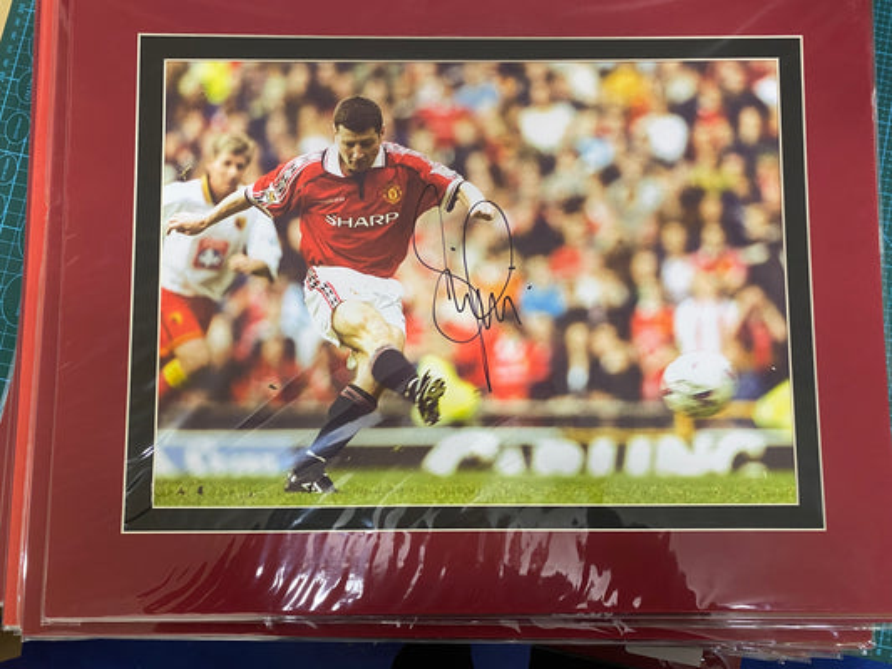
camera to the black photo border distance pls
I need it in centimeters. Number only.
51
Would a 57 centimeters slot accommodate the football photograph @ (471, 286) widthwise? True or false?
True
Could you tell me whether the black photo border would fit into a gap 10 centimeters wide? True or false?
False
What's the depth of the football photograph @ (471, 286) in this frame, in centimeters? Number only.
52
